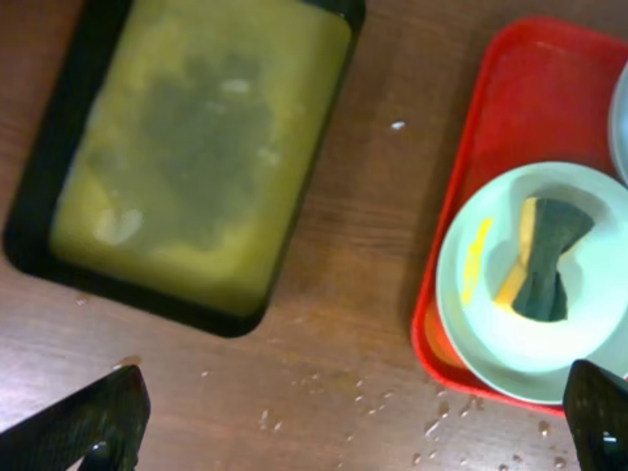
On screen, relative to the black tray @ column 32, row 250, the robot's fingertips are lower.
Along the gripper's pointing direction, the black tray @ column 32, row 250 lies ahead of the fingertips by 0.20 m.
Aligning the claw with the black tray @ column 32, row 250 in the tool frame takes 0.24 m left and 0.07 m down.
